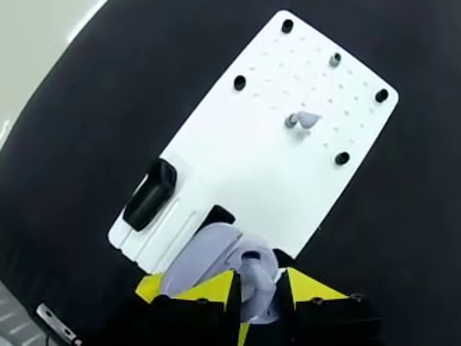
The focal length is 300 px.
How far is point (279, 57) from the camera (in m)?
0.278
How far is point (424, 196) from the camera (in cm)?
28.8
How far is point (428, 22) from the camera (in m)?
0.309
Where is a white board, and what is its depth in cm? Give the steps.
Pixel: (274, 173)
Opposite edges: (189, 118), (323, 218)
Size in pixels = sqrt((323 - 189)^2 + (218 - 118)^2) = 167 px
Real size ≈ 15.6 cm
Distance = focal length * real size / size in pixels = 300 * 15.6 / 167 = 28.0 cm
